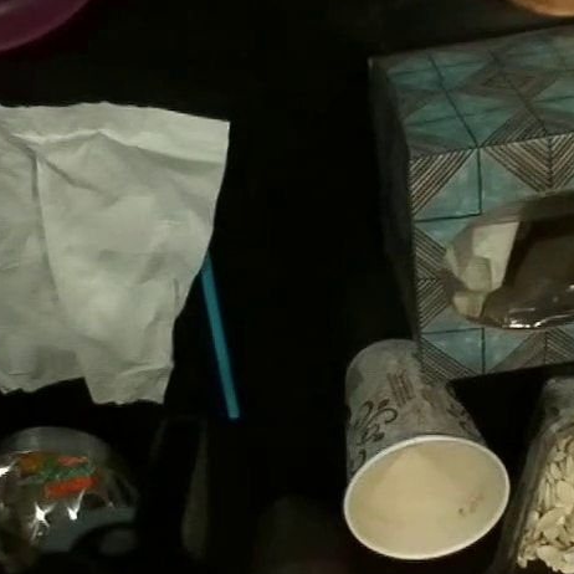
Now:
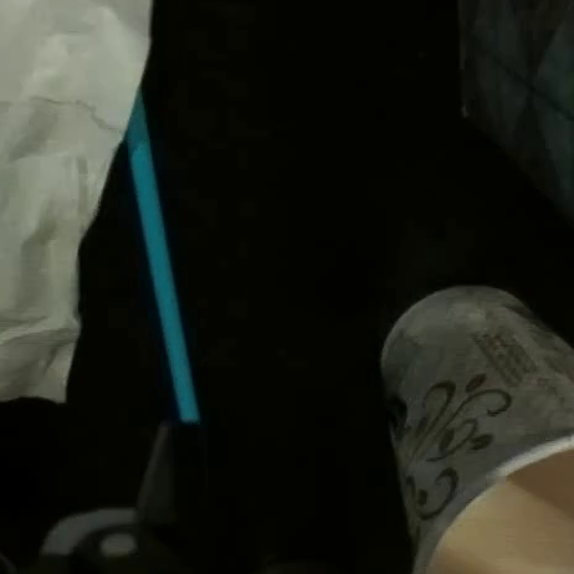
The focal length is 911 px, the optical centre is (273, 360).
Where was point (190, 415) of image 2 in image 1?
[234, 414]
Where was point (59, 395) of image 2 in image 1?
[159, 399]
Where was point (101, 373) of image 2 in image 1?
[183, 387]
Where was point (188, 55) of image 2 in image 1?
[232, 225]
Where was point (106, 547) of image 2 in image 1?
on the gripper
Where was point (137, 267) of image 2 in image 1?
[204, 331]
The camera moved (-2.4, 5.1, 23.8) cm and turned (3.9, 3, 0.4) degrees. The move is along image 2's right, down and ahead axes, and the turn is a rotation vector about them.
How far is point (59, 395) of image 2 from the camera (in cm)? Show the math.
In image 1: (159, 399)
Lens distortion: small
With the camera's turn undone = (159, 399) rotated by (-3.9, -3, -0.4) degrees = (110, 463)
Parallax in y = 463 - 395 = 68 px
Pixels from centre = 463 - 360 = 103 px
Depth = (focal length × move down - pixels from centre × move ahead) / parallax = (911 × 5.1 - 103 × 23.8) / 68 = (4646.1 - 2451.4) / 68 = 2194.7 / 68 = 32.3 cm
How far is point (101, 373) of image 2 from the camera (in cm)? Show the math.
In image 1: (183, 387)
Lens distortion: small
With the camera's turn undone = (183, 387) rotated by (-3.9, -3, -0.4) degrees = (134, 450)
Parallax in y = 450 - 373 = 77 px
Pixels from centre = 450 - 360 = 90 px
Depth = (focal length × move down - pixels from centre × move ahead) / parallax = (911 × 5.1 - 90 × 23.8) / 77 = (4646.1 - 2142) / 77 = 2504.1 / 77 = 32.5 cm
